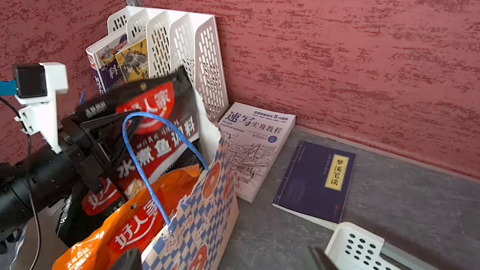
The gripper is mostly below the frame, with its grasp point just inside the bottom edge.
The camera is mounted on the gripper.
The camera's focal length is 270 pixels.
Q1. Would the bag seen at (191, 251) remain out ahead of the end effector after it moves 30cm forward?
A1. No.

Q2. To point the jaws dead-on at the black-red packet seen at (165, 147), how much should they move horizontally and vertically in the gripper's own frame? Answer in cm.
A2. 7.9 to the left; 13.2 down

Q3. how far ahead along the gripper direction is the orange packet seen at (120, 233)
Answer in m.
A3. 0.146

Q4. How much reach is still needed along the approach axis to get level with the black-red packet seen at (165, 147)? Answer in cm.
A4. 26.7

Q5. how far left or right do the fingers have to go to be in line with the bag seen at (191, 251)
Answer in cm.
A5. 3.6 to the left

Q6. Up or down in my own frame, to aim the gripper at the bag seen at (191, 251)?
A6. down

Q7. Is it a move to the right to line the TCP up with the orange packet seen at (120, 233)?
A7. No.

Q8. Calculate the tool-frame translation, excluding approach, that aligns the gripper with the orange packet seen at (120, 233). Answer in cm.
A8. 10.8 to the left; 15.6 down

